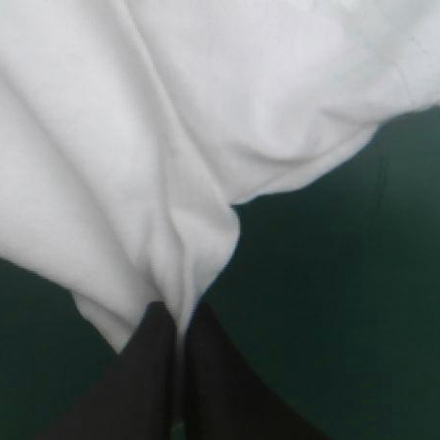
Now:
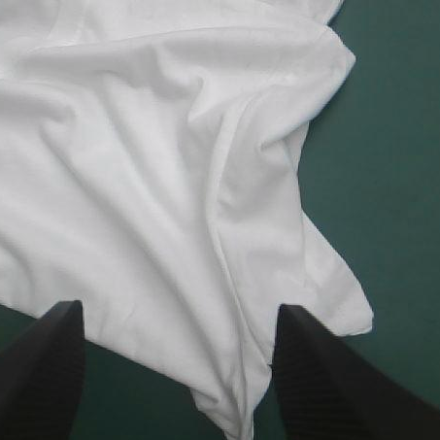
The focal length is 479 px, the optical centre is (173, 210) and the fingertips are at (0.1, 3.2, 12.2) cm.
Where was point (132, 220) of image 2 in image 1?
out of view
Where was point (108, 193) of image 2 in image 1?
out of view
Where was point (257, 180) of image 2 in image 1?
out of view
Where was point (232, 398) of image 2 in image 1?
[152, 292]
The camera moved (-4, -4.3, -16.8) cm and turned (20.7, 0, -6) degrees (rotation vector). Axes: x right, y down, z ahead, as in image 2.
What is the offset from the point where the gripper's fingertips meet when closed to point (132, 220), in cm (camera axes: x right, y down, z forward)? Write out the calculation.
Same point in image 1: out of view, so can't triangulate
Depth by eye ~ 31.8 cm
Right of the camera = (x - centre x) * depth / focal length = (132 - 173) * 31.8 / 479 = -2.7 cm
Down from the camera = (y - centre y) * depth / focal length = (220 - 210) * 31.8 / 479 = 0.7 cm
Offset = (right, down, depth) - fingertips = (-2.7, 0.7, 31.8) - (0.1, 3.2, 12.2) = (-2.8, -2.5, 19.6) cm
Between the fingers? no
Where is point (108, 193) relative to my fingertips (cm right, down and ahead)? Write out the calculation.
Same point in image 1: out of view, so can't triangulate
Depth by eye ~ 32.6 cm
Right of the camera = (x - centre x) * depth / focal length = (108 - 173) * 32.6 / 479 = -4.4 cm
Down from the camera = (y - centre y) * depth / focal length = (193 - 210) * 32.6 / 479 = -1.2 cm
Offset = (right, down, depth) - fingertips = (-4.4, -1.2, 32.6) - (0.1, 3.2, 12.2) = (-4.5, -4.4, 20.4) cm
Between the fingers? no
